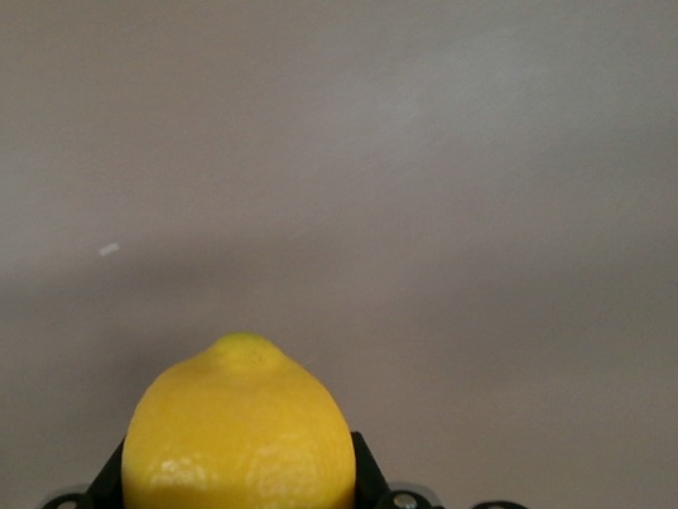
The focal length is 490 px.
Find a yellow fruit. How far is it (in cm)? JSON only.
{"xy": [239, 457], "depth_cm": 10.8}
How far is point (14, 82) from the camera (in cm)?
28.7
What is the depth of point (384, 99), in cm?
28.3
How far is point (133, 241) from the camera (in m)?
0.301
